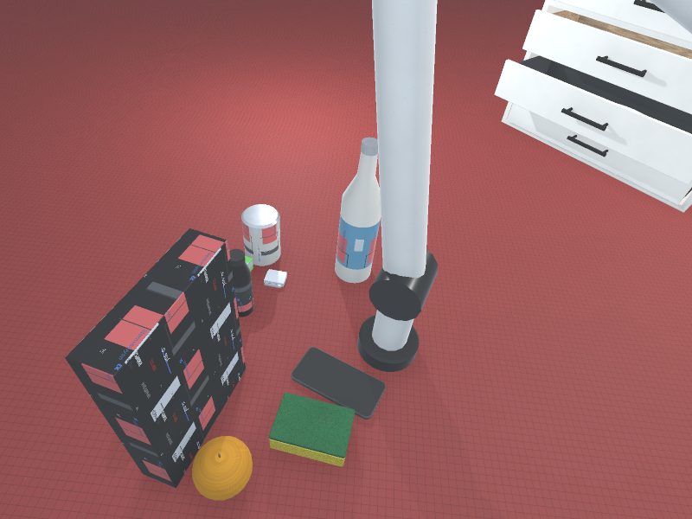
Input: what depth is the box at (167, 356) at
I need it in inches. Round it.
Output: 18 in
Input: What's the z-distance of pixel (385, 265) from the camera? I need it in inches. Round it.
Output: 24 in
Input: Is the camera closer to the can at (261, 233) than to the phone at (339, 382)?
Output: no
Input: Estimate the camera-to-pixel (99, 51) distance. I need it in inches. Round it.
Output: 63 in
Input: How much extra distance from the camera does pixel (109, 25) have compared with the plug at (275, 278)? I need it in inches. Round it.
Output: 37 in
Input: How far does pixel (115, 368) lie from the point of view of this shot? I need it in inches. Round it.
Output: 15 in
